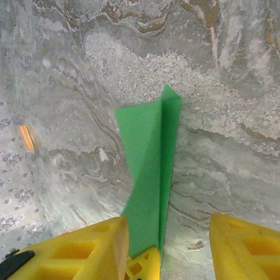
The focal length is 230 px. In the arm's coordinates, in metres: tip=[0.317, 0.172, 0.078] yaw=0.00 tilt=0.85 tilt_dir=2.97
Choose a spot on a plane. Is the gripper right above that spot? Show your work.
Plane: pixel (152, 169)
Going straight down, the gripper lands at: (250, 177)
Offset right in the picture ≈ -0.084 m
Offset up in the picture ≈ -0.020 m (measured parallel to the ground, though from here the point appears above the landing spot)
Picture right, in the arm's axes = (cos(yaw), sin(yaw)) = (cos(0.00), sin(0.00)) = (1.000, 0.000)
Picture up, in the arm's axes = (-sin(yaw), cos(yaw)) = (0.000, 1.000)
Move = offset right × picture right + offset up × picture up = -0.084 × (1.000, 0.000) + (-0.020) × (0.000, 1.000) = (-0.084, -0.020) m
Target = tip + move = (0.317, 0.172) + (-0.084, -0.020) = (0.233, 0.152) m
Distance to move = √((-0.084)² + (-0.020)²) = 0.086 m
Lined up (within 0.02 m)? 0.086 ≥ 0.02, so no
